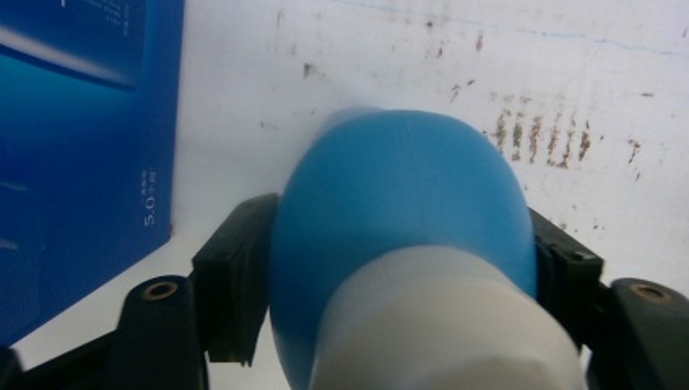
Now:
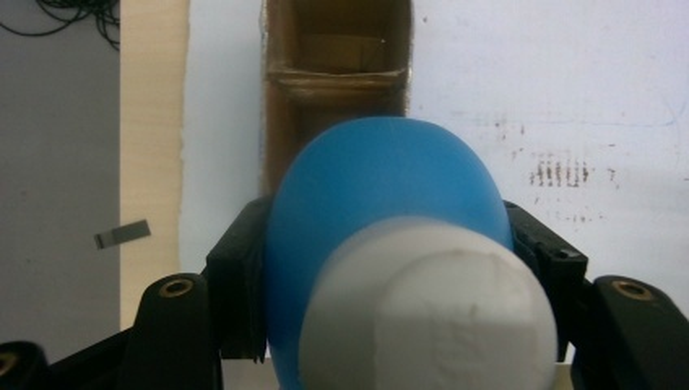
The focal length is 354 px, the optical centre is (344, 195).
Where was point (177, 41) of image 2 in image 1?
out of view
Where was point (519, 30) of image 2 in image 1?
out of view
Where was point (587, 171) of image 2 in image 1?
[589, 140]
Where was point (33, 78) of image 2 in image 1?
out of view
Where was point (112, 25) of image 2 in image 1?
out of view
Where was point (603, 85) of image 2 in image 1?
out of view
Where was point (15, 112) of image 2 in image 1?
out of view
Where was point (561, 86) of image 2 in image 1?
out of view
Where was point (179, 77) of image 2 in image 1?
out of view
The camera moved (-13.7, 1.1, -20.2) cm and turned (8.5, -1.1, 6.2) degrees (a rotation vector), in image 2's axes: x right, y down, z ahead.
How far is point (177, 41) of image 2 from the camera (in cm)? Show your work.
Match in image 1: out of view, so can't triangulate
Estimated depth ≈ 41.6 cm
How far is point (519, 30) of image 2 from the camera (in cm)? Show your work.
Match in image 1: out of view, so can't triangulate
Estimated depth ≈ 41.7 cm
